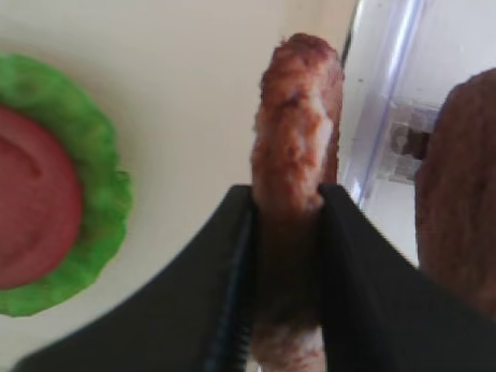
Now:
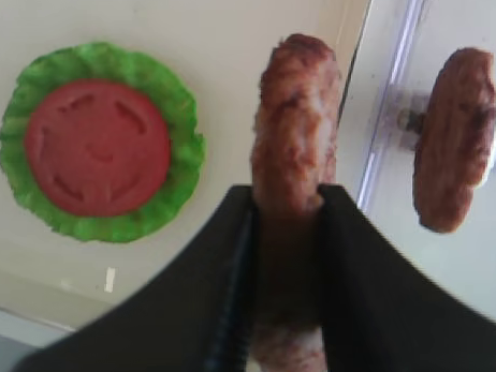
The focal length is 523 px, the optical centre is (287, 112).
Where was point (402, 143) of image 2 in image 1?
[397, 170]
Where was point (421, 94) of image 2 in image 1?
[423, 107]
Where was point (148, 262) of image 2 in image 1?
[66, 320]
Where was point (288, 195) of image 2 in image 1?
moved
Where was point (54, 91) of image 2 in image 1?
out of view
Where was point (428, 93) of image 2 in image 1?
[435, 107]
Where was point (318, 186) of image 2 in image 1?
on the gripper
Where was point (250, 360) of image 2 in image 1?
moved
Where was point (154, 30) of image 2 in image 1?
[45, 16]
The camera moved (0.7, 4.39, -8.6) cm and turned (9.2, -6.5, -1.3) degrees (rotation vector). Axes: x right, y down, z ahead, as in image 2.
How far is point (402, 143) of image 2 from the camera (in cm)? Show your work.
In image 1: (397, 170)
Lens distortion: small
Without the rotation = (397, 170) rotated by (-9.2, 6.5, 1.3) degrees = (463, 264)
Shift in y = 264 − 143 = 121 px
Pixels from centre = 264 − 112 = 152 px
Depth = (focal length × move down − pixels from centre × move ahead) / shift = (523 × 4.39 − 152 × (-8.6)) / 121 = (2295.97 − (-1307.2)) / 121 = 3603.17 / 121 = 29.8 cm
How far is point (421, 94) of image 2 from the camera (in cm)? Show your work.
In image 1: (423, 107)
Lens distortion: small
Without the rotation = (423, 107) rotated by (-9.2, 6.5, 1.3) degrees = (490, 197)
Shift in y = 197 − 94 = 103 px
Pixels from centre = 197 − 112 = 85 px
Depth = (focal length × move down − pixels from centre × move ahead) / shift = (523 × 4.39 − 85 × (-8.6)) / 103 = (2295.97 − (-731)) / 103 = 3026.97 / 103 = 29.4 cm
